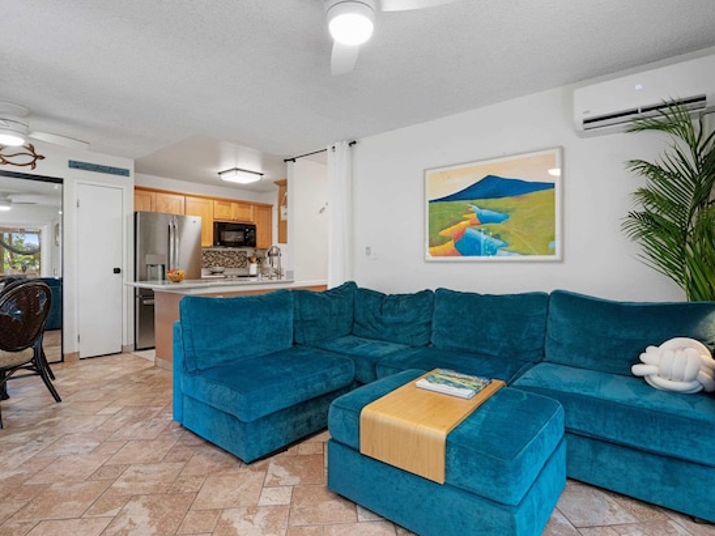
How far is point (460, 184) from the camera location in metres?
3.26

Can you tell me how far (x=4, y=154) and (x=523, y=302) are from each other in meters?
5.13

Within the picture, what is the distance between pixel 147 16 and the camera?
2.02m

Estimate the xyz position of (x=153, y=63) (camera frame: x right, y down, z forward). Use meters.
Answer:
(-1.31, -1.31, 2.50)

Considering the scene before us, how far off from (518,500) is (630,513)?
0.80m

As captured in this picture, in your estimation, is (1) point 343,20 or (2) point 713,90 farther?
(2) point 713,90

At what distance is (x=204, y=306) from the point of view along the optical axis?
2.47 metres

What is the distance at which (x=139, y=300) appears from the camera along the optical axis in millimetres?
4999

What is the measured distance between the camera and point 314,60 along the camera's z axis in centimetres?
244

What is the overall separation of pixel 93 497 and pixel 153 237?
3.81 metres

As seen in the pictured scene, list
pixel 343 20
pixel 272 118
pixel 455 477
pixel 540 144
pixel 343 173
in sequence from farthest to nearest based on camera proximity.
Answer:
pixel 343 173, pixel 272 118, pixel 540 144, pixel 343 20, pixel 455 477

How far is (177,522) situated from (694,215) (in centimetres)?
319

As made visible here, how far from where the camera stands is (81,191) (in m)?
4.54

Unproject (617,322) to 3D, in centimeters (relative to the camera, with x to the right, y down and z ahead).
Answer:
(153, 32, 214)

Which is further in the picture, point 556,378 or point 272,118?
point 272,118

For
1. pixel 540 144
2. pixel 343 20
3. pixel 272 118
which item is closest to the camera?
pixel 343 20

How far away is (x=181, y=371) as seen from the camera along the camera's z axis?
2.51 meters

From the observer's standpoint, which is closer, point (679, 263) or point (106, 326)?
point (679, 263)

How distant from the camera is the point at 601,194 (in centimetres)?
259

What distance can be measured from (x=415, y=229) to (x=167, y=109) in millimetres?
2373

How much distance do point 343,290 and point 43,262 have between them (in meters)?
3.37

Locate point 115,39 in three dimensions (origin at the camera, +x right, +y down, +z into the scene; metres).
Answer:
(-1.38, -1.31, 2.24)

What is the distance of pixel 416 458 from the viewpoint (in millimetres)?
1449
